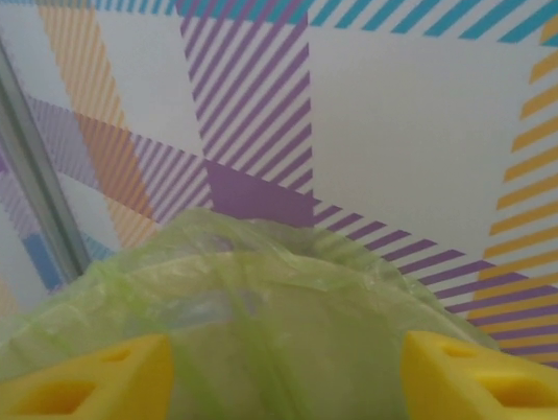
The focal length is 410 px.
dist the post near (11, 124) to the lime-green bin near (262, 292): 34.7 cm.
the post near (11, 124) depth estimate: 42.0 cm.
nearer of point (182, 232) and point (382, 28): Point (382, 28).
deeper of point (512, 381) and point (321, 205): Point (321, 205).
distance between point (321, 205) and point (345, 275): 3.9 cm.
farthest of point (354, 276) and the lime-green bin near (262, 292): The lime-green bin near (262, 292).
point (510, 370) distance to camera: 7.1 cm.
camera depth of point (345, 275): 21.6 cm.
